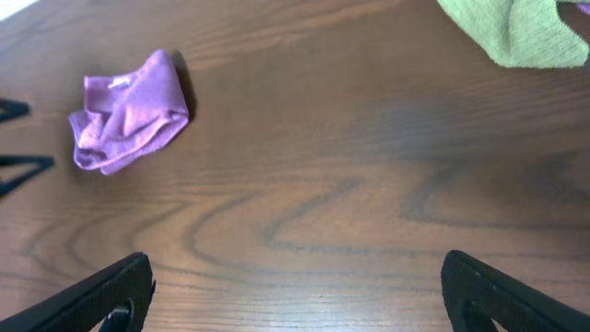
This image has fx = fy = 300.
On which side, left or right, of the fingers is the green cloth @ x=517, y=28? Right
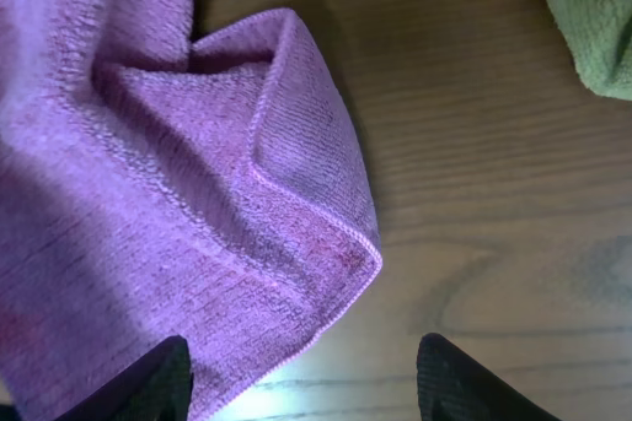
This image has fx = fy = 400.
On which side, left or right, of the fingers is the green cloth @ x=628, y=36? Right
